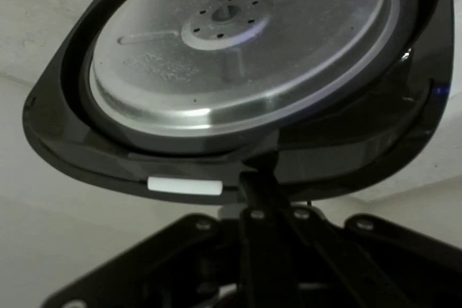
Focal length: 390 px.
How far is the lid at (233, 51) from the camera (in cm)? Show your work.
True size ≈ 16.3 cm
Edge pixels: (94, 51), (379, 51)
Apparent size = 379 - 94 = 285 px
Distance = focal length × true size / apparent size = 390 × 16.3 / 285 = 22.3 cm
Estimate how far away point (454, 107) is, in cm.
68.8
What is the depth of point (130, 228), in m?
0.643
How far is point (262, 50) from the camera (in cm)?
19.9
